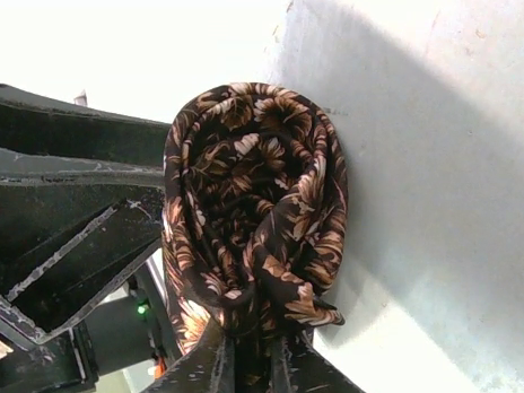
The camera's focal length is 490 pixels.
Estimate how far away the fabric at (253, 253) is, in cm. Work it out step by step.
Real size ≈ 4.8 cm
Endpoints: (162, 252), (341, 255)
Apparent size = √((341 - 162)² + (255 - 252)²) = 179 px
Distance from the camera = focal length · real size / apparent size = 490 · 4.8 / 179 = 13.1 cm
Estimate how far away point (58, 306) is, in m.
0.17
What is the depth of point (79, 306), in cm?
17.3
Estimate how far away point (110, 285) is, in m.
0.17
